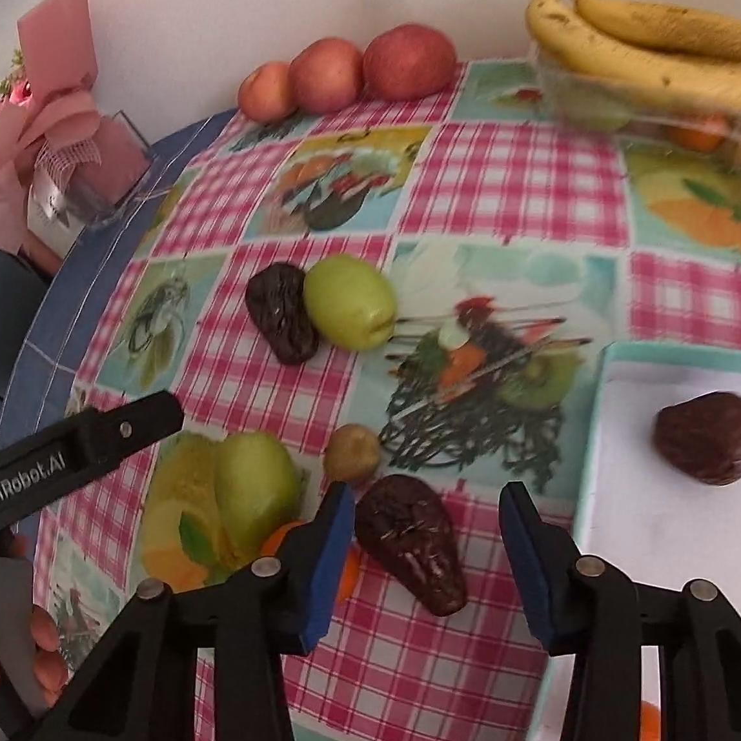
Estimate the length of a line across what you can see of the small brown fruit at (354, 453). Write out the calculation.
Physical size ≈ 2.3 cm
Edges: (324, 453), (381, 453)
Size in the image = 381 - 324 = 57 px
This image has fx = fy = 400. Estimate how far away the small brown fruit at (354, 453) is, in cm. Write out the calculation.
Depth = focal length × physical size / size in the image = 400 × 2.3 / 57 = 16.1 cm
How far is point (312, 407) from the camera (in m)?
0.18
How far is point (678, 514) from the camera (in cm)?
12.2
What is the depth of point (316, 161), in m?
0.25
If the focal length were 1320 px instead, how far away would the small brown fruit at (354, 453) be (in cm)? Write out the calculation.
Depth = focal length × physical size / size in the image = 1320 × 2.3 / 57 = 53.3 cm
